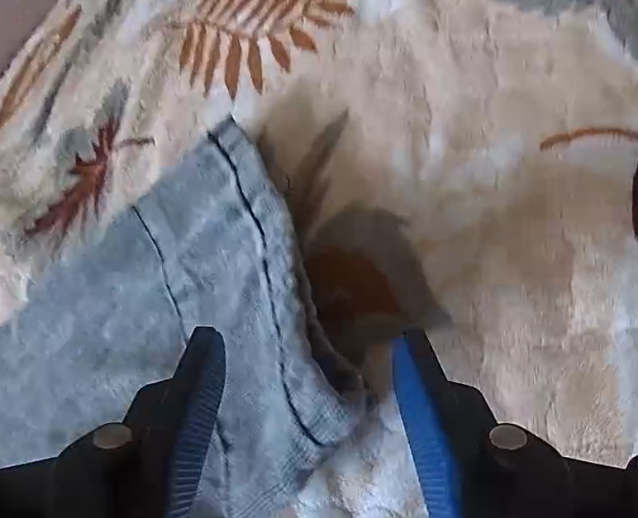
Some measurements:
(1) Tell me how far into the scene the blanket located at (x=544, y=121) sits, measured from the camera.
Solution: 177mm
